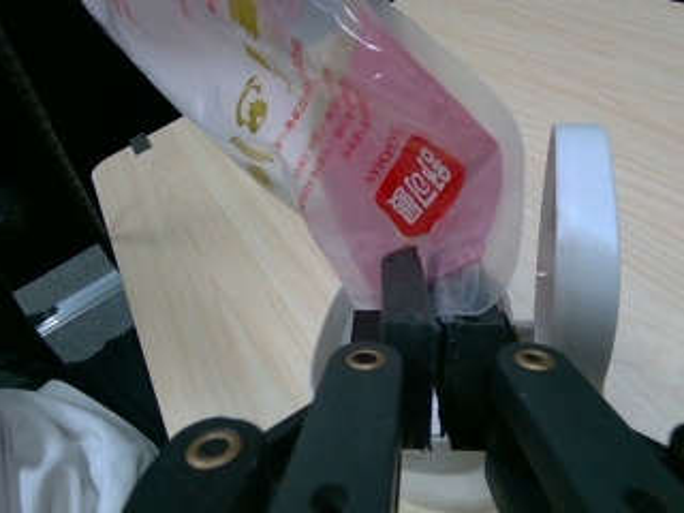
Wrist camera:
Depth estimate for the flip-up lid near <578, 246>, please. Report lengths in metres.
0.087 m
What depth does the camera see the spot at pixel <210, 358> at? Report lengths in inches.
13.2 in
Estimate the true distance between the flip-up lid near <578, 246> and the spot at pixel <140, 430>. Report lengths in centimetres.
41.3 cm
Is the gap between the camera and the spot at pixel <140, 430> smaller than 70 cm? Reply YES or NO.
YES
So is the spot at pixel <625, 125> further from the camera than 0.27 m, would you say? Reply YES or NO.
YES
